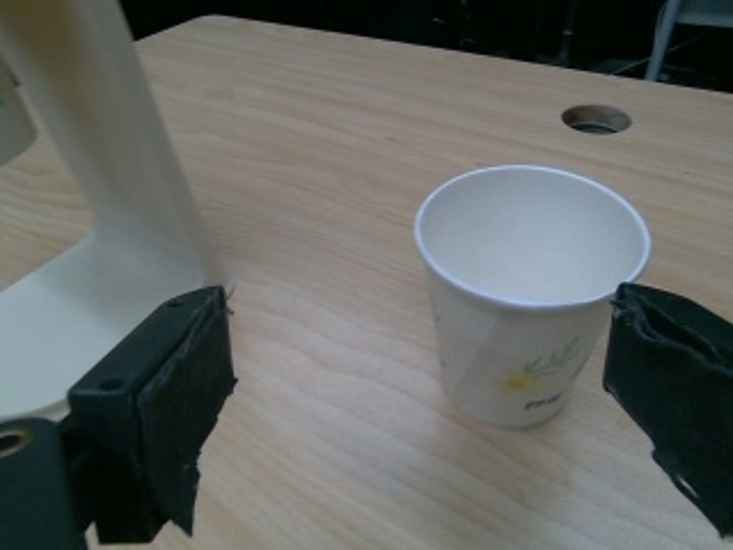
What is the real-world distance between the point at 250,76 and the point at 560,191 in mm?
403

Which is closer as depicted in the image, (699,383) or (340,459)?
(699,383)

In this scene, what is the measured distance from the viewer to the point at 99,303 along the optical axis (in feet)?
0.831

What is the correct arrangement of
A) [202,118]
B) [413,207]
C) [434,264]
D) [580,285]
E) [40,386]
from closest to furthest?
[434,264]
[580,285]
[40,386]
[413,207]
[202,118]

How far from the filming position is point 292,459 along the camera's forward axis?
194 mm

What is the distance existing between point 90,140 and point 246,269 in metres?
0.097

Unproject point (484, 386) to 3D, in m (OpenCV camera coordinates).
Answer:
(0.042, 0.040, 0.177)

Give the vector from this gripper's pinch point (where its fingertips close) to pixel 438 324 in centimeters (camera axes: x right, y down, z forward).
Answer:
(1.4, 1.1, 5.9)

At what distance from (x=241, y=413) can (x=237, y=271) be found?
93mm

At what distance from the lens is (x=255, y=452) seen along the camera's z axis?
0.197m

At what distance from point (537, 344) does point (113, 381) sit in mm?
118

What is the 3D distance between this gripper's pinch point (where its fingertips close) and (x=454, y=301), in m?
0.039

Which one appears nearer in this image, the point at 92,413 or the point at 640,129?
the point at 92,413

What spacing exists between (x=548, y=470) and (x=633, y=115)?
30.4cm

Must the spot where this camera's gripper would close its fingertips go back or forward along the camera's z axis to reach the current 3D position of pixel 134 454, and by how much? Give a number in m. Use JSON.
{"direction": "back", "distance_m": 0.049}

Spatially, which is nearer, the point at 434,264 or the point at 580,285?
the point at 434,264

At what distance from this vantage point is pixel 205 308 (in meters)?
0.089

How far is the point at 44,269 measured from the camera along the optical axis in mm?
280

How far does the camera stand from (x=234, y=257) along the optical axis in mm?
289

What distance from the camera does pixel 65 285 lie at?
0.874 ft

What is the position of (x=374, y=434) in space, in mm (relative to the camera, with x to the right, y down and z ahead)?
(3, 64, 199)

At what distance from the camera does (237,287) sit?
0.270 m

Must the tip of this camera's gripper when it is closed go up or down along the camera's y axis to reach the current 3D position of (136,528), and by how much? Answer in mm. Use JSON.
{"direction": "down", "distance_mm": 27}

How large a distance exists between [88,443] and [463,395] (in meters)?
0.148

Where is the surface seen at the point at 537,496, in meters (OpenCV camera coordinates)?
(0.061, 0.078, 0.175)

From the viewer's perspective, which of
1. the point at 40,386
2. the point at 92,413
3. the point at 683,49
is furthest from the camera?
the point at 683,49

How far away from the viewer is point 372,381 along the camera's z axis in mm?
217
